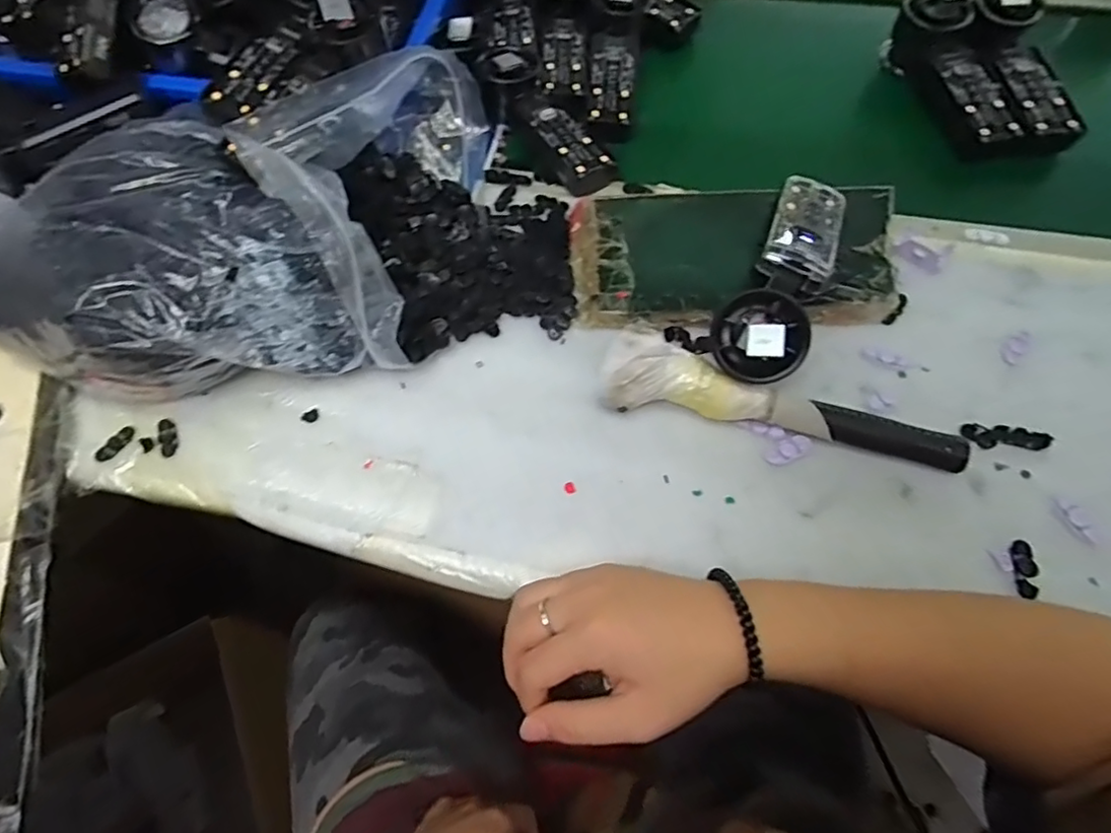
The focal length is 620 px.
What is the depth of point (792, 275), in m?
0.381
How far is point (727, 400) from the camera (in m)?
0.384
